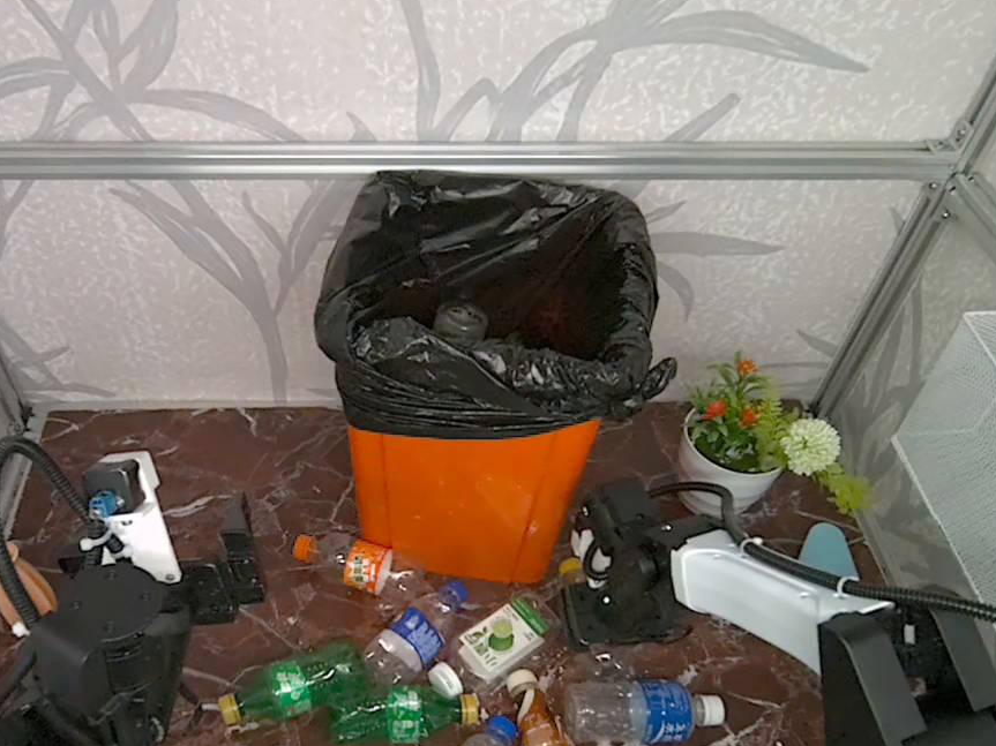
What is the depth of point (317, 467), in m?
1.16
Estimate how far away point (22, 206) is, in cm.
102.2
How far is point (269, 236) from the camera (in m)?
1.06
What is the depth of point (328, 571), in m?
1.02
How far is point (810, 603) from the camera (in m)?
0.56
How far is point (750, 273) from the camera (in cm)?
111.3
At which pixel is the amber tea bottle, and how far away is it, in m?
(543, 739), 0.859 m
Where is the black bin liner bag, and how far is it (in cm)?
(469, 307), 103.8 cm
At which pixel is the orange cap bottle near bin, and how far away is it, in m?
(372, 569), 0.992 m
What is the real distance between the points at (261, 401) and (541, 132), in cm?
54.2
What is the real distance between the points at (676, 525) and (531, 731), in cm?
27.9
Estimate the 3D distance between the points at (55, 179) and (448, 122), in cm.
46.0
